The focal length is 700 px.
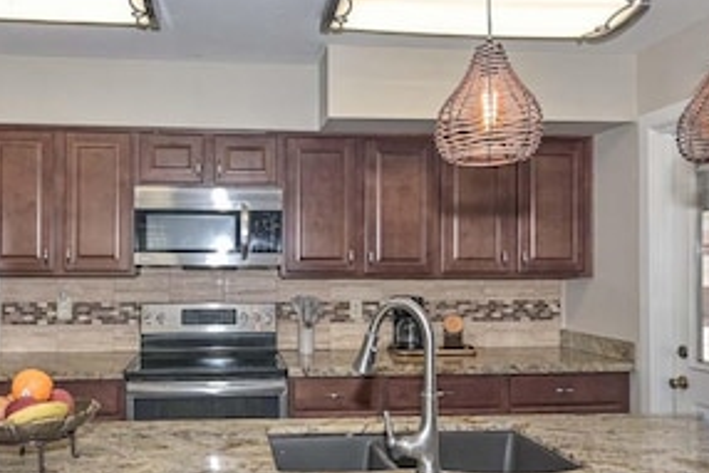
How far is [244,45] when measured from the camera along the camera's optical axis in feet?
10.7

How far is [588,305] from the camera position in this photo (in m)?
3.95

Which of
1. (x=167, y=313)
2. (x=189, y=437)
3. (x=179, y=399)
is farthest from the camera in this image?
(x=167, y=313)

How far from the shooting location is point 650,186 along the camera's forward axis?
11.4 ft

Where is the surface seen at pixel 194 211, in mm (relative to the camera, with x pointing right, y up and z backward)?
(-820, 120, -3440)

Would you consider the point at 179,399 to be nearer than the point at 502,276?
Yes

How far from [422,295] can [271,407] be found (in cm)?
124

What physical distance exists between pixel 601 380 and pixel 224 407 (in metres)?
1.83

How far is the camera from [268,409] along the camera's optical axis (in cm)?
316

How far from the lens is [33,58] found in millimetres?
3305

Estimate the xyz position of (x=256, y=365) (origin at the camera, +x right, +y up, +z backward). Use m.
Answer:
(-0.49, -0.64, -3.34)

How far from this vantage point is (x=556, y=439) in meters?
1.86

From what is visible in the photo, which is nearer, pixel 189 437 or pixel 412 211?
pixel 189 437

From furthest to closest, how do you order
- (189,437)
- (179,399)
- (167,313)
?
(167,313) → (179,399) → (189,437)

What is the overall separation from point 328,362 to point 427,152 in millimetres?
1217

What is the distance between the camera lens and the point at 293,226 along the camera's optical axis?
142 inches

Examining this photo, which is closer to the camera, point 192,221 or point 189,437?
point 189,437

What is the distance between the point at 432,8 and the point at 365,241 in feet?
4.44

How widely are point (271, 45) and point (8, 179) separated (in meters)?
1.46

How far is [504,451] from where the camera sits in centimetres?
201

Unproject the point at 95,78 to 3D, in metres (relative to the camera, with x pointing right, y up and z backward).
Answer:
(-1.31, 0.79, -3.39)

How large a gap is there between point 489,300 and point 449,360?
63cm

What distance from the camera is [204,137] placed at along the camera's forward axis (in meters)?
3.53
